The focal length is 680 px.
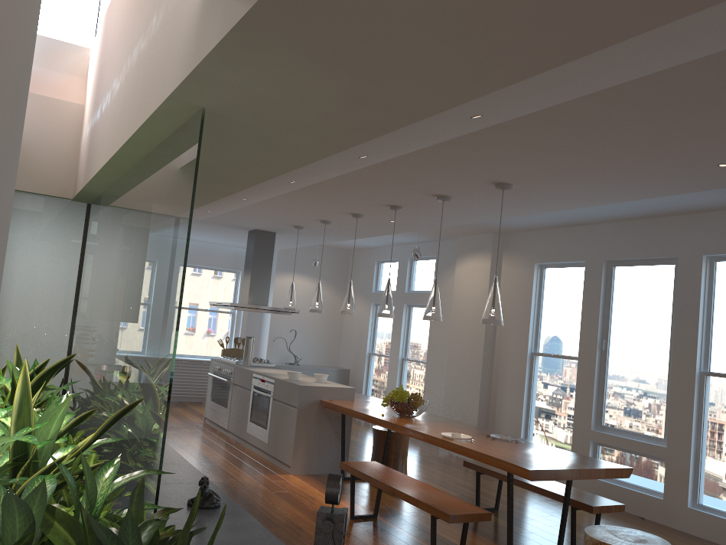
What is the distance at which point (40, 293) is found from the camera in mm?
5755

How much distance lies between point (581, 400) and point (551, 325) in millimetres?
961

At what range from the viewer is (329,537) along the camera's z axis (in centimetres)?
221

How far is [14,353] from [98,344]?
1.30m

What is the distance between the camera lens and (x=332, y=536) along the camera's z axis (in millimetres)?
2226

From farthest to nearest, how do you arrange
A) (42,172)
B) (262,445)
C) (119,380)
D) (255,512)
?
(262,445)
(42,172)
(255,512)
(119,380)

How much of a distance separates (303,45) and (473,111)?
90 centimetres

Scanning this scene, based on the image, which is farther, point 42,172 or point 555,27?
point 42,172

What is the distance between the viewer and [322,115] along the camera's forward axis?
276 cm

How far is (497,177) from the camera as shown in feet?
15.0

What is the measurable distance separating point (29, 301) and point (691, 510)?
5.78m

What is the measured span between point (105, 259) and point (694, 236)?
481 cm

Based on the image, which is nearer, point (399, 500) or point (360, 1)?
point (360, 1)

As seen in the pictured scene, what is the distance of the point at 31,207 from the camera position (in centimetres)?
574

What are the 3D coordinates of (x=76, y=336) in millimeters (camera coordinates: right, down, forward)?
(-2322, 519, 5542)

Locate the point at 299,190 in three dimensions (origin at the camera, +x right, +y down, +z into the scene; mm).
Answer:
(-538, -691, 5766)

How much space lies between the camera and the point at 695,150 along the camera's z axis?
3549 mm

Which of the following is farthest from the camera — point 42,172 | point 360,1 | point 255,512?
point 42,172

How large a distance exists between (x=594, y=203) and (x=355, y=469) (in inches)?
105

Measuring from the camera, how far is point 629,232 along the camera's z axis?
649 centimetres

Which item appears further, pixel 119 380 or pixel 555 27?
pixel 119 380

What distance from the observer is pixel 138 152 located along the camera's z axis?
378cm

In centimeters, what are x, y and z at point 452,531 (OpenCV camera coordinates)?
(66, 191, 499)
